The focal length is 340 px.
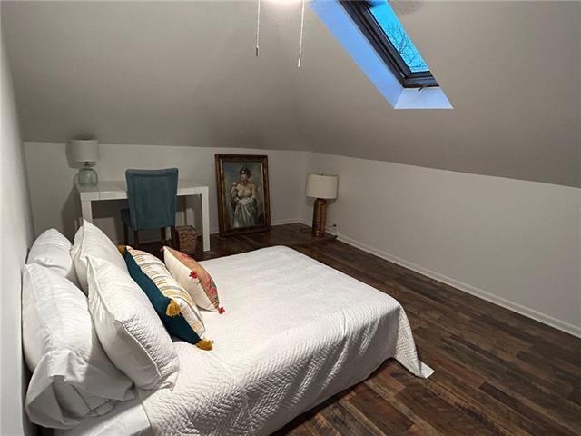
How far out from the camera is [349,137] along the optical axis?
3729 mm

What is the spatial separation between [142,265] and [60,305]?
471 mm

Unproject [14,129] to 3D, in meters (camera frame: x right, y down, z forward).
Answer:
(-1.60, -0.52, 2.00)

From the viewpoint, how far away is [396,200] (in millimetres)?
3686

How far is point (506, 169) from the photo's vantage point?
2.71 metres

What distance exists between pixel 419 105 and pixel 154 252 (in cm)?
289

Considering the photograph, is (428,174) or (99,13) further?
(428,174)

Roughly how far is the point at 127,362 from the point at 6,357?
0.38m

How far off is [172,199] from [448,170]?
256 centimetres

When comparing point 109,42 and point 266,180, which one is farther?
point 266,180

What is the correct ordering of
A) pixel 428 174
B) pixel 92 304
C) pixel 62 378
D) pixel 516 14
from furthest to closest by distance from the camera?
pixel 428 174, pixel 516 14, pixel 92 304, pixel 62 378

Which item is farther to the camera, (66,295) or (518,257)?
(518,257)

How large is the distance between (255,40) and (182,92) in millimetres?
822

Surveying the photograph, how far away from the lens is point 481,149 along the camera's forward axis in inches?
105

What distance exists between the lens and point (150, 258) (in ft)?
5.68

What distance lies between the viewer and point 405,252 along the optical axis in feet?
12.0

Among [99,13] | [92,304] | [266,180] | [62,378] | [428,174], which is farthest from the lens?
[266,180]

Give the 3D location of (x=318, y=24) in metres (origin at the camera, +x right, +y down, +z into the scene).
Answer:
(0.20, -1.41, 2.49)

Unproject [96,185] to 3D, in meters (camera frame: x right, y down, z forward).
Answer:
(-1.88, -0.31, 3.32)

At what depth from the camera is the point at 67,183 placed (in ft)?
11.3

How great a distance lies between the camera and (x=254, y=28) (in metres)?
2.65

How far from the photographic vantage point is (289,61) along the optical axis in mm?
3047

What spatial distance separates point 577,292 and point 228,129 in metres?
3.49
